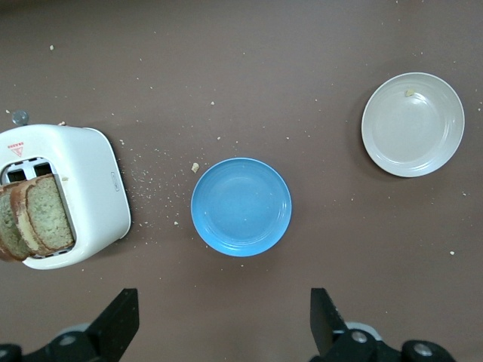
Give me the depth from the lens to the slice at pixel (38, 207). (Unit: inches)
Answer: 15 in.
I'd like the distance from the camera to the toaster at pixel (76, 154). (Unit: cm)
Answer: 45 cm.
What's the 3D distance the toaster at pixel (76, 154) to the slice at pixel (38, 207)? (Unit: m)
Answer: 0.10 m.
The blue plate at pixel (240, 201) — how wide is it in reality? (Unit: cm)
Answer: 19 cm.
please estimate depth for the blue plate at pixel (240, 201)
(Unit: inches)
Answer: 23 in.
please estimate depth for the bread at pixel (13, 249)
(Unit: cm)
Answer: 39 cm.
